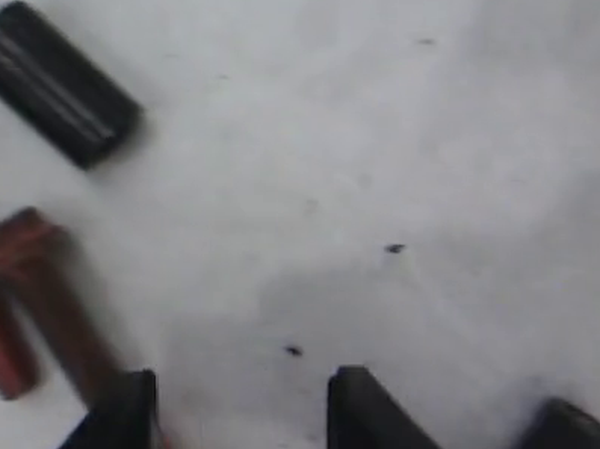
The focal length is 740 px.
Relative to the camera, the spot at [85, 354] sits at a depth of 0.155 m.
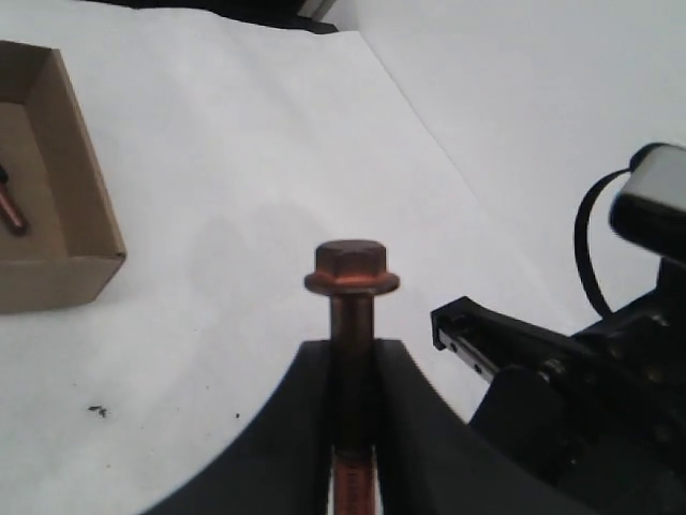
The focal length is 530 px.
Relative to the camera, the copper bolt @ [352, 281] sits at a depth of 0.102 m.
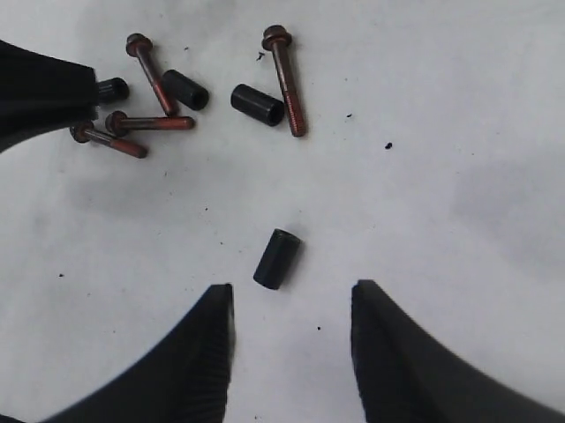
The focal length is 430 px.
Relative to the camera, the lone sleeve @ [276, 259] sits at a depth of 0.260 m.
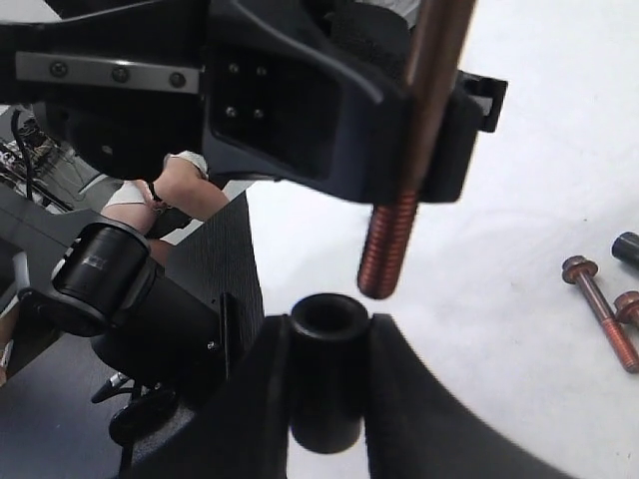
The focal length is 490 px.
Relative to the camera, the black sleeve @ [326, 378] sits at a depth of 0.107 m.
